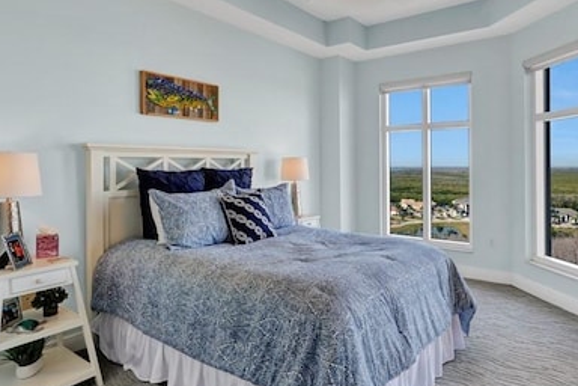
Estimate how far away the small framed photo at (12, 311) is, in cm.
216.4
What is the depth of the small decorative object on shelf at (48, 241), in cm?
225.2
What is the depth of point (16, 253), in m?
2.078
